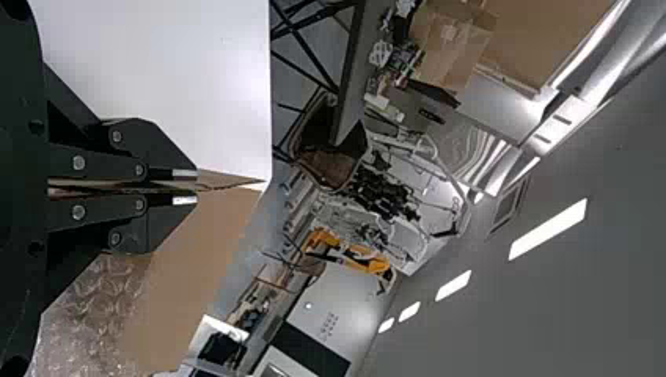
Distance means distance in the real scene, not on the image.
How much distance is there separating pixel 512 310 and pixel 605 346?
1.366 meters

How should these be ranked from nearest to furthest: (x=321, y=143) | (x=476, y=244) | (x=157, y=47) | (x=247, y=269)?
(x=157, y=47) → (x=321, y=143) → (x=247, y=269) → (x=476, y=244)

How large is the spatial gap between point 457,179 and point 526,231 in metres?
1.169

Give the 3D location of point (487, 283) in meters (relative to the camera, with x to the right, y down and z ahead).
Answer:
(2.021, 1.264, 4.433)

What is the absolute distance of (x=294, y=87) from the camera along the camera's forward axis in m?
2.603

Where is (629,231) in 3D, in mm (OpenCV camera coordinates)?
(2197, 331, 2501)

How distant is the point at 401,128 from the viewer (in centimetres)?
359.5

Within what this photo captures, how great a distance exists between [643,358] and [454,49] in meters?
2.000

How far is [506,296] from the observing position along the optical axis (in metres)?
3.772

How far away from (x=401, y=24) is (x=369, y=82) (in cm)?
25.8

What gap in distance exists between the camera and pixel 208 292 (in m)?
0.374

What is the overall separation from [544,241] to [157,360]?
4.064 m

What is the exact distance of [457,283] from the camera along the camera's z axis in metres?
5.447

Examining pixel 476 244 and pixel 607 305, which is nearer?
pixel 607 305

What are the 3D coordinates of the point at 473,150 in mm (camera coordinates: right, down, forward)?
(1880, -501, 4551)

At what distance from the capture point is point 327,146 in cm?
211.4

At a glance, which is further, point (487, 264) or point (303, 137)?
point (487, 264)

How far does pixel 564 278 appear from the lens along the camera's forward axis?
2.944 metres

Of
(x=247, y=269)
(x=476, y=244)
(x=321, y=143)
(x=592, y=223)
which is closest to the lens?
(x=321, y=143)

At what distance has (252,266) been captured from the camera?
415.5 cm

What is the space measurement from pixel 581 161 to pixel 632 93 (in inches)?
31.73

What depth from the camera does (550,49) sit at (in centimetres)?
281.7

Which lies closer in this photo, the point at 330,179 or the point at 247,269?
the point at 330,179
